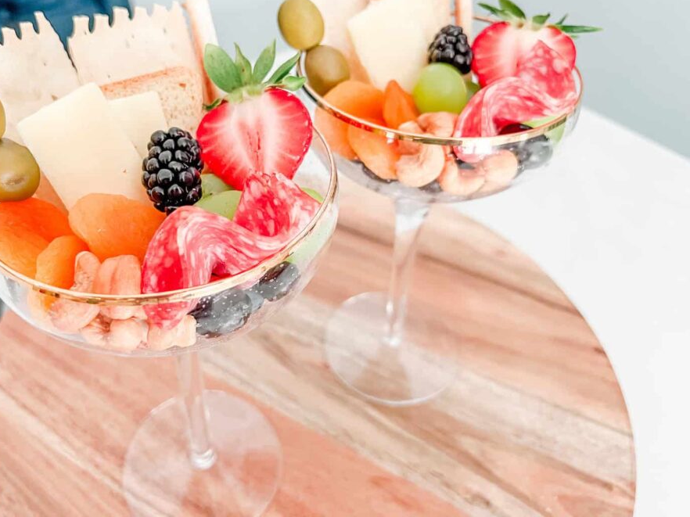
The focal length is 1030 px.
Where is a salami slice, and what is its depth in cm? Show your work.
Location: (222, 241)
Edge pixels: (142, 290), (302, 191)
Span in the image = √((302 − 142)² + (290 − 191)²) = 188 px
True span ≈ 5.0 cm
Distance = focal length × true span ÷ span in the image = 1030 × 5.0 ÷ 188 = 27.4 cm
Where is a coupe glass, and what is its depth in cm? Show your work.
Location: (385, 320)
Edge pixels: (363, 394), (575, 70)
Span in the image = √((575 − 363)² + (394 − 70)²) = 387 px
True span ≈ 15.3 cm
Distance = focal length × true span ÷ span in the image = 1030 × 15.3 ÷ 387 = 40.7 cm
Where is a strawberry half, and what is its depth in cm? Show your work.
Location: (253, 118)
Edge pixels: (238, 46), (257, 171)
Span in the image = √((257 − 238)² + (171 − 46)²) = 126 px
True span ≈ 3.9 cm
Distance = focal length × true span ÷ span in the image = 1030 × 3.9 ÷ 126 = 31.9 cm
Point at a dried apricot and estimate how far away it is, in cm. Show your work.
Location: (115, 224)
Edge pixels: (69, 217), (155, 231)
Span in the image = √((155 − 69)² + (231 − 217)²) = 87 px
True span ≈ 2.4 cm
Distance = focal length × true span ÷ span in the image = 1030 × 2.4 ÷ 87 = 28.4 cm
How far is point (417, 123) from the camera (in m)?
0.34
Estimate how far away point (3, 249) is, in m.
0.29
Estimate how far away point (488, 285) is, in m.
0.44
